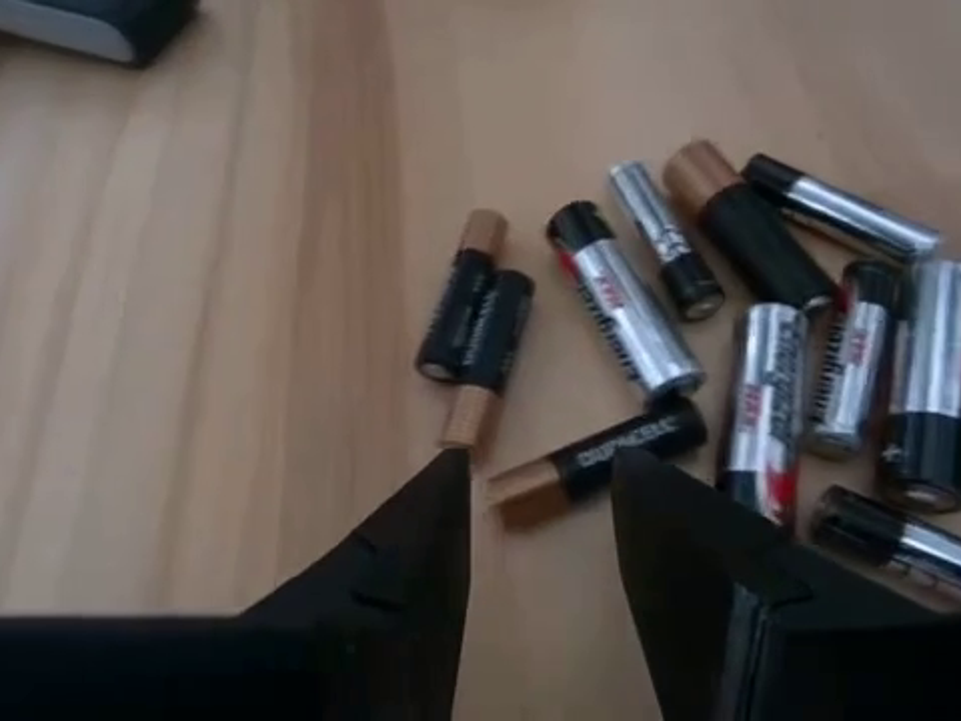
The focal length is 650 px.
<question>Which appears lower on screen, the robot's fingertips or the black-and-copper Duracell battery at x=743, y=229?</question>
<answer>the robot's fingertips</answer>
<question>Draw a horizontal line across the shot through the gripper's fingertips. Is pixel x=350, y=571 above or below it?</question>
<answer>below</answer>
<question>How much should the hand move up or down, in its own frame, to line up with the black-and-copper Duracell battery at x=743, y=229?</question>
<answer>up by 36 millimeters</answer>
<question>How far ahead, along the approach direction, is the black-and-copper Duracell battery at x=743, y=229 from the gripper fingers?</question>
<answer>approximately 44 millimeters</answer>
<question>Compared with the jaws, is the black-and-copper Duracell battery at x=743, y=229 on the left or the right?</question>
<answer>right</answer>
